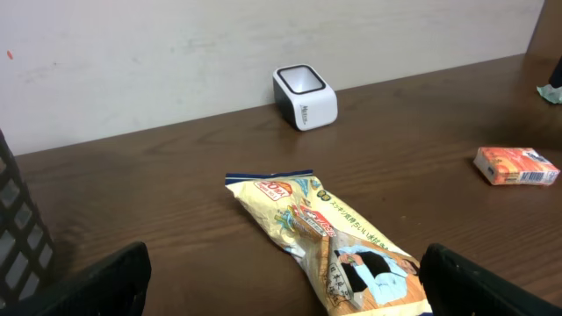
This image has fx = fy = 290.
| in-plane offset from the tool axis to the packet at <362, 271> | right: 5.7 cm and down: 9.0 cm |
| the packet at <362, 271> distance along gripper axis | 7.6 cm |
